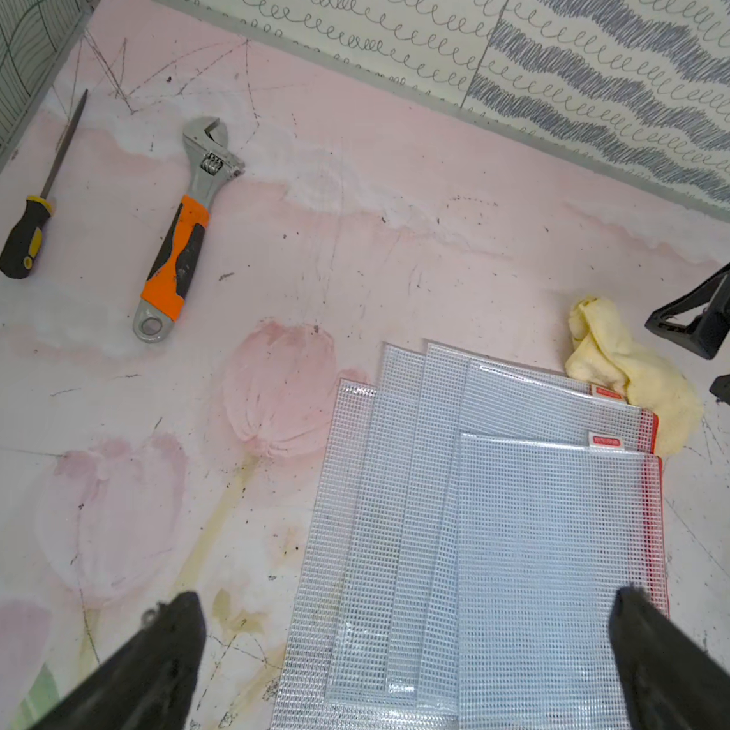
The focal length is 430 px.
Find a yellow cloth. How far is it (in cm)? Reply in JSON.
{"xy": [609, 360], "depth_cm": 38.4}
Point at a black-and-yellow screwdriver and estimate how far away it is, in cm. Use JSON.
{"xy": [22, 245], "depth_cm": 29.7}
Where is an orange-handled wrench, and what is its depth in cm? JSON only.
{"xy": [205, 136], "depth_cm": 36.8}
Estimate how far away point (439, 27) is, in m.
0.434
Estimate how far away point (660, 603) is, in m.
0.362
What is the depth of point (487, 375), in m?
0.383
